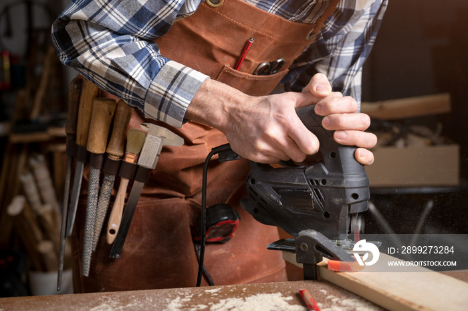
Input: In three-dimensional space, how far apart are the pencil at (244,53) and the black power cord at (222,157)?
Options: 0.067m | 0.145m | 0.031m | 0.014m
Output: 0.145m
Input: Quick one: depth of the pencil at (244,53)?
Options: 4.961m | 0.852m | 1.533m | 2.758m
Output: 0.852m
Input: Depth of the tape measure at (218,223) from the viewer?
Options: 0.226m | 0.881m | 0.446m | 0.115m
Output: 0.881m
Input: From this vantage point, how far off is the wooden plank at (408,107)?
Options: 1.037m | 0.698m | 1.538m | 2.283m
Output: 1.538m
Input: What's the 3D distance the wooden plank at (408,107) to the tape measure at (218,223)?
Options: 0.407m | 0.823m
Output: 0.823m
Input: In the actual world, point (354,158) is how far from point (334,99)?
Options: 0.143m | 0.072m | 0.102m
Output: 0.072m
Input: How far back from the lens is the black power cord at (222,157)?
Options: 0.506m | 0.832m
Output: 0.832m
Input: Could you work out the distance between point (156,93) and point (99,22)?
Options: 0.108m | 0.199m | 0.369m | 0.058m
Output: 0.108m
